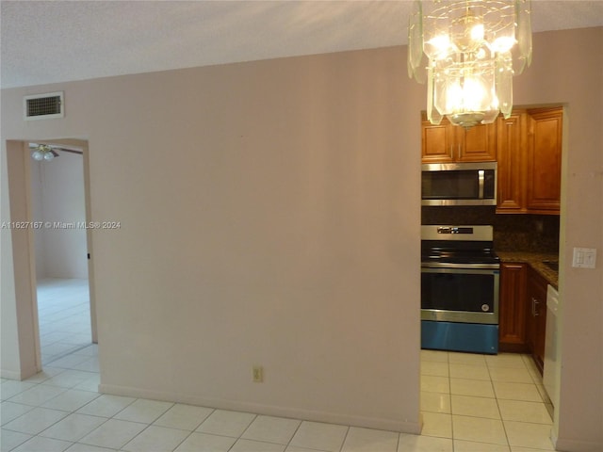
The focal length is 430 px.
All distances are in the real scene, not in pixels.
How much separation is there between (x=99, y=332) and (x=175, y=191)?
1280 millimetres

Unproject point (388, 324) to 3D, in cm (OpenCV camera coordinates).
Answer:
(54, 61, 264)

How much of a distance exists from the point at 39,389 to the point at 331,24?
134 inches

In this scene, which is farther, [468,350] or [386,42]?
[468,350]

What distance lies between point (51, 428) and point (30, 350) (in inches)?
42.1

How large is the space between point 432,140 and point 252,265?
7.37ft

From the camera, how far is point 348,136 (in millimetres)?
2619

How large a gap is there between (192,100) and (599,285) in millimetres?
2715

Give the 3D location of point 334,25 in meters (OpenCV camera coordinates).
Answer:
(0.17, -1.02, 2.17)

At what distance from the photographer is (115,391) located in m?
3.24

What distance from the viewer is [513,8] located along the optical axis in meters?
1.51

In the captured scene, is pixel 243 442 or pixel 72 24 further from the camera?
pixel 243 442

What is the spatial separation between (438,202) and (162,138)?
2.53 m

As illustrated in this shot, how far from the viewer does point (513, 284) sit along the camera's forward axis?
12.5ft

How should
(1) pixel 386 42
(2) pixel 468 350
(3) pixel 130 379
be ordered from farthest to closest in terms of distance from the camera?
(2) pixel 468 350 > (3) pixel 130 379 > (1) pixel 386 42

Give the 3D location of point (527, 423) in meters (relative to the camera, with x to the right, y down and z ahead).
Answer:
(1.45, 1.27, 2.74)

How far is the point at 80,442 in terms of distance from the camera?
2615 millimetres

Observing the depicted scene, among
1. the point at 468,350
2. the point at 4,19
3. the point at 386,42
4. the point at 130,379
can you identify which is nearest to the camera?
the point at 4,19

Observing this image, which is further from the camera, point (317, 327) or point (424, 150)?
point (424, 150)

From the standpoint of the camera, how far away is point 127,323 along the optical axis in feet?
10.4

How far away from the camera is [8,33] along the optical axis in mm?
2219

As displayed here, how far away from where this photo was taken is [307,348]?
279cm

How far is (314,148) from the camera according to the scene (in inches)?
105
